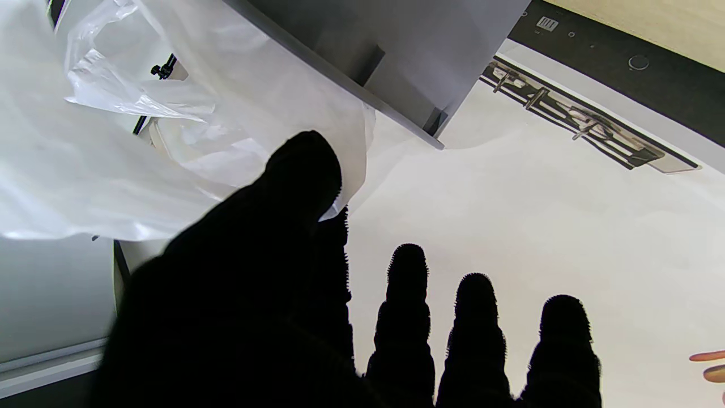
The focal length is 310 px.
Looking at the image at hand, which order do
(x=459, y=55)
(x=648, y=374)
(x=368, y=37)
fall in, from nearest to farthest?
1. (x=368, y=37)
2. (x=459, y=55)
3. (x=648, y=374)

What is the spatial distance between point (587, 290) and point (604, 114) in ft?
0.782

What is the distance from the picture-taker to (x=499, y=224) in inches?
17.41

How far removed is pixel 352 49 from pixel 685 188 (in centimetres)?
46.5

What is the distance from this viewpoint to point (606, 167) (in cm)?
40.9

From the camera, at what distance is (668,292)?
1.192ft

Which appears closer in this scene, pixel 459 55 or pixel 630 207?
pixel 459 55

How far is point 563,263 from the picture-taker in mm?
408

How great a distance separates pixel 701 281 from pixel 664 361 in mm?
103

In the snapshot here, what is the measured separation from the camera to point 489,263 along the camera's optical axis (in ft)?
1.432

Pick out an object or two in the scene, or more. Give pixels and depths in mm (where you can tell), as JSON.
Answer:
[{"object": "bin wall", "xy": [396, 50], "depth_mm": 154}, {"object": "bag", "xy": [170, 141]}]

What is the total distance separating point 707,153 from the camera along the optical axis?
0.370 m

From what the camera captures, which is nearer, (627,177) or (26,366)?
(627,177)

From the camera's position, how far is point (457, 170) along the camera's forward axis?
0.478 metres

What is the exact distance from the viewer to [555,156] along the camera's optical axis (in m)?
0.435

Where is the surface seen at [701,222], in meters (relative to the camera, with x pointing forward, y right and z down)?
(0.362, 0.398, 0.020)

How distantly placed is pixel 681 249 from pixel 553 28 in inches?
13.79

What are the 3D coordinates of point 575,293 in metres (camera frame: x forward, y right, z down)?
(0.397, 0.266, 0.113)
